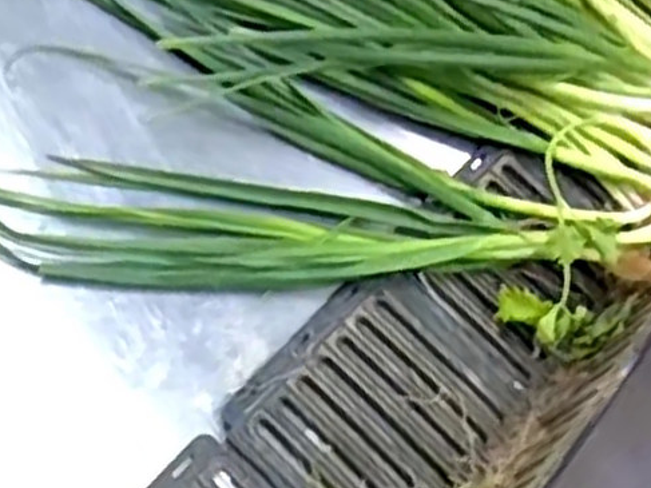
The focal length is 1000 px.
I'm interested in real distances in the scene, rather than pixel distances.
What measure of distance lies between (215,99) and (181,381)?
9.31 inches

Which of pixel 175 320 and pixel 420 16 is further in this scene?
pixel 420 16

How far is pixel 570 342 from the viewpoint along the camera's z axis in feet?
2.571

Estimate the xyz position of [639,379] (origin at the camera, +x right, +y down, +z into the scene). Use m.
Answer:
(0.445, 0.191, 1.452)

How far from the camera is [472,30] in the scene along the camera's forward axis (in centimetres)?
85.6

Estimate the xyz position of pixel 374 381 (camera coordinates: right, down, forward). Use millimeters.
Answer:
(35, 98, 714)

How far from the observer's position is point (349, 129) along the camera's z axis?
0.808 metres

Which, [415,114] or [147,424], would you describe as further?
[415,114]

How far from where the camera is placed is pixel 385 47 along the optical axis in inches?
33.22

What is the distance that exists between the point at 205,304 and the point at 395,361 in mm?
143

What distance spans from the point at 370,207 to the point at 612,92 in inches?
9.67

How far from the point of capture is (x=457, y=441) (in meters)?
0.713

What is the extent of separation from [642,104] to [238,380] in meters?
0.426

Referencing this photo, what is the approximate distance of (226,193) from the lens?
0.746 meters

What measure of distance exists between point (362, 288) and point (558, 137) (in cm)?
23.7

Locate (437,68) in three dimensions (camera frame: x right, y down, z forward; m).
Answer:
(0.095, -0.148, 0.850)

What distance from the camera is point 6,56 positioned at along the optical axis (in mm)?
750

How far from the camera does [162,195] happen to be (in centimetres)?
72.9

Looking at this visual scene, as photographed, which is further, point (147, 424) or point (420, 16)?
point (420, 16)

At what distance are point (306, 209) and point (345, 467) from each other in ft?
0.660

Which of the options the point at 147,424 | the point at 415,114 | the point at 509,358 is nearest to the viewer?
the point at 147,424

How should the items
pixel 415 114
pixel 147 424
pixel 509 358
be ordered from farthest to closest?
1. pixel 415 114
2. pixel 509 358
3. pixel 147 424

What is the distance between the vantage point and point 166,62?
2.619ft
